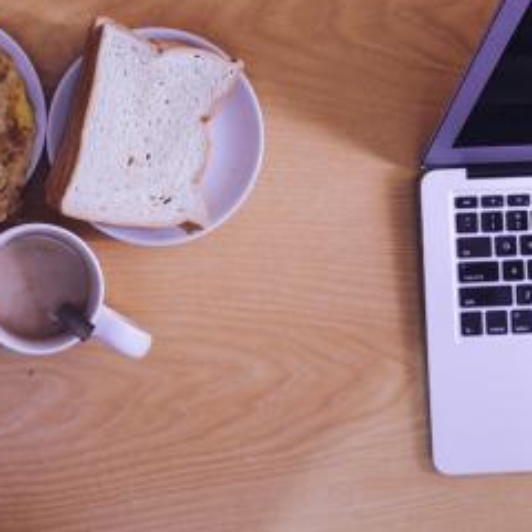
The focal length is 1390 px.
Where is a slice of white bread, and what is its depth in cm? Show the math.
Pixel: (138, 131)
Edges: (109, 222), (167, 43)
Apparent span = sqrt((167 - 109)^2 + (222 - 43)^2) = 188 px
True span ≈ 13.2 cm
Distance = focal length * true span / apparent span = 1390 * 13.2 / 188 = 97.6 cm
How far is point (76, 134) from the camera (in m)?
0.971
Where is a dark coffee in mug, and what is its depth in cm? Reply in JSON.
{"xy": [34, 284], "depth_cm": 97.8}
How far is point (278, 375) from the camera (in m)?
0.995
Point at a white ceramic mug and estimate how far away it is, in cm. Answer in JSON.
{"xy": [94, 311], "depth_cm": 93.3}
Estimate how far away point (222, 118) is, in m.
0.995
